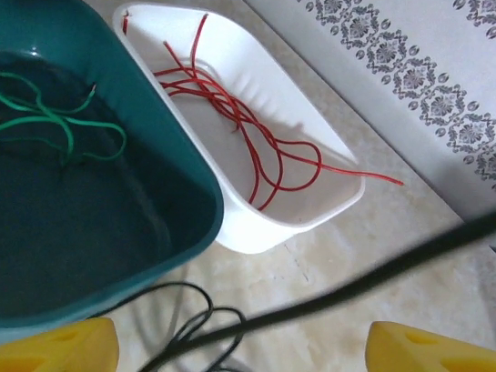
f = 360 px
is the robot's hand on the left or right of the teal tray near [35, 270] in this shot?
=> right
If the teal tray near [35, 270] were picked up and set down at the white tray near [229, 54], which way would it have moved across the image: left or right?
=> right
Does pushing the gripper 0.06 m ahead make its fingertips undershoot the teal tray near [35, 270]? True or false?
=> true
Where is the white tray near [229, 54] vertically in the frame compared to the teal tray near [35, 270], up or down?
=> up
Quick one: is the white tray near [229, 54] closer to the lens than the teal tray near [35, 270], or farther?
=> farther
